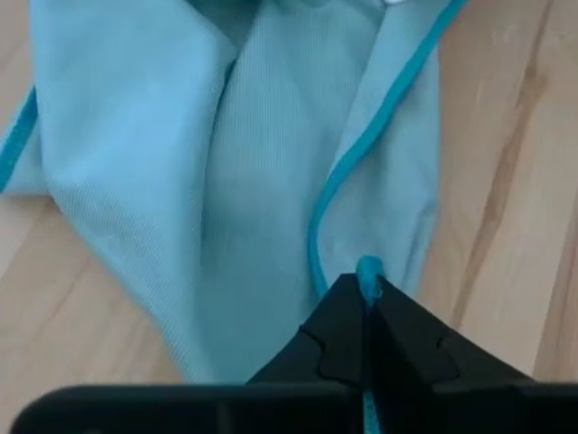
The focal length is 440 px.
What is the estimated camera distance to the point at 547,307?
20.9 centimetres

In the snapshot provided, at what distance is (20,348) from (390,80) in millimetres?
197

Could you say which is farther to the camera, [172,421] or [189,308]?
[189,308]

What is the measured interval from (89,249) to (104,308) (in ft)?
0.086

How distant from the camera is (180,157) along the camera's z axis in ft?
0.571

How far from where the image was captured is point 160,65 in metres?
0.183

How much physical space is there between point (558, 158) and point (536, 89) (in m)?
0.041

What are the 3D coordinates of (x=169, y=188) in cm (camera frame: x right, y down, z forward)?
(-4.5, -1.1, 17.0)

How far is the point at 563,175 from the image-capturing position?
22.6cm

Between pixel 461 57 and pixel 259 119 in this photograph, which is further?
pixel 461 57

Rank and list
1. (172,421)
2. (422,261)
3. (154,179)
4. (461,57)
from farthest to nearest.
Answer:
(461,57) > (422,261) > (154,179) > (172,421)

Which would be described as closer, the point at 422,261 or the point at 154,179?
the point at 154,179

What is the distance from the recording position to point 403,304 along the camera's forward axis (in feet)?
0.277

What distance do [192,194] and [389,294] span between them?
0.104 meters

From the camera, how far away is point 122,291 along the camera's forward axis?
190 mm

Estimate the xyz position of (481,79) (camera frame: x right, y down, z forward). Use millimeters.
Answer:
(106, -76, 234)

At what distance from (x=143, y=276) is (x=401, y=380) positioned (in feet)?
0.407

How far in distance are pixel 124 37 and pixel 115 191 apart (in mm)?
65

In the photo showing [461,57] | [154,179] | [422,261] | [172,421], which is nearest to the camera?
[172,421]

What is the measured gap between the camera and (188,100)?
180 mm

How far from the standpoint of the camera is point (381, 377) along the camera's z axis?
0.083 m

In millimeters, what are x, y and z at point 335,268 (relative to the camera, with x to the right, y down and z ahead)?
(21, 23, 195)

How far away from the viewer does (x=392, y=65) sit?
0.208 m
